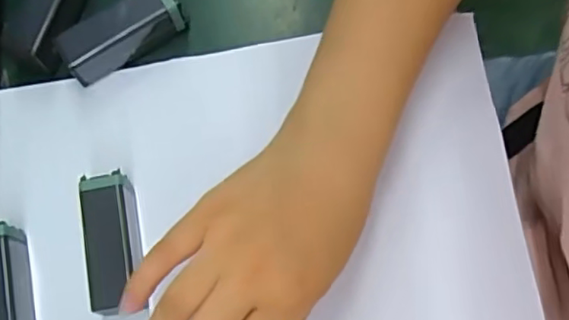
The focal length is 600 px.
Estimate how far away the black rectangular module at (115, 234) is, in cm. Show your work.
Endpoints: (103, 175), (116, 313)
Real span ≈ 7.9 cm
Span in pixels = sqrt((116 - 103)^2 + (313 - 175)^2) = 139 px
Distance = focal length * real span / span in pixels = 600 * 7.9 / 139 = 34.1 cm
